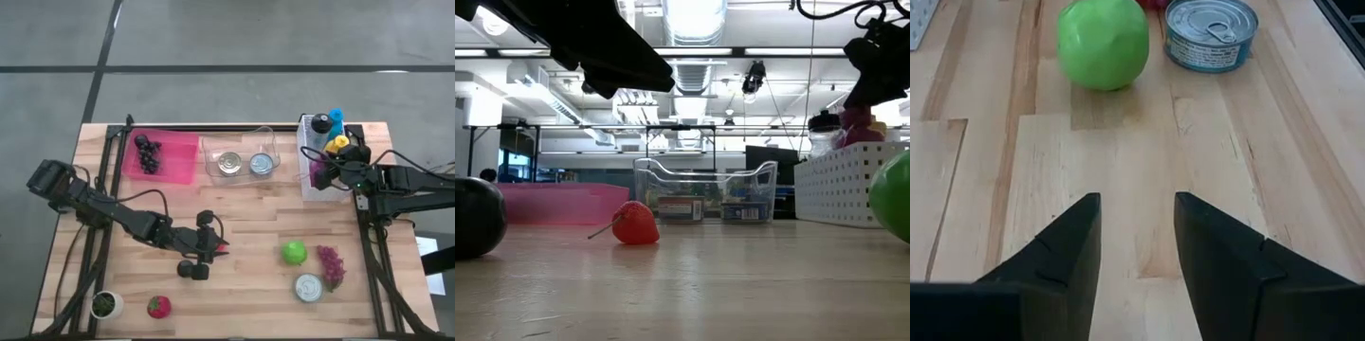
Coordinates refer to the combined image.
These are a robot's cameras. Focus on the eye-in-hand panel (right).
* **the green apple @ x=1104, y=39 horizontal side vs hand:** left
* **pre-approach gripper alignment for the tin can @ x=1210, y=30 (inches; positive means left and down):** [-3.3, -1.5]
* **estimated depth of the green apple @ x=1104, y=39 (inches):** 10.8
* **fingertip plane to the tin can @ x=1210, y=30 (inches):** 9.8
